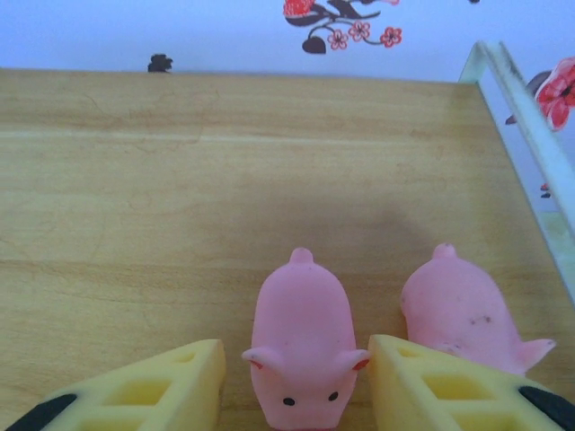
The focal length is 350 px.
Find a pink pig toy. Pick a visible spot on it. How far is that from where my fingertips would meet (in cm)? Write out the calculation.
Where the fingertips would meet: at (296, 353), depth ≈ 9.3 cm
Pink pig toy: at (304, 356), depth ≈ 7.7 cm
Forward = object depth - fingertip depth = 7.7 - 9.3 = -1.6 cm
Right of the fingertips ≈ 0.1 cm
Down from the fingertips ≈ -0.5 cm
Total distance = √(forward² + right² + down²) = √((-1.6)² + 0.1² + (-0.5)²) = 1.7 cm
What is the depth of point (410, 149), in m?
0.17
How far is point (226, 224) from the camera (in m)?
0.14
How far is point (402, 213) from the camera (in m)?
0.15
